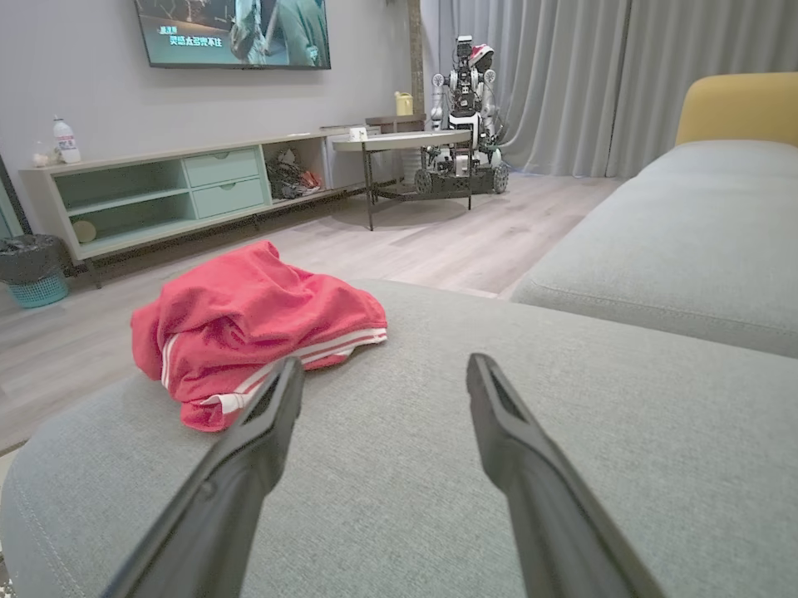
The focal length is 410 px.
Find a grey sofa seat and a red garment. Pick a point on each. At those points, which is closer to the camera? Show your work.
Grey sofa seat: pixel (737, 447), depth ≈ 24.4 cm
Red garment: pixel (249, 310), depth ≈ 32.5 cm
Depths: 24.4 < 32.5
Closer: grey sofa seat
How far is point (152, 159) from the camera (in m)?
1.857
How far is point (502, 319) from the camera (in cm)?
43.6
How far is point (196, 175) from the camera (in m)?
1.986
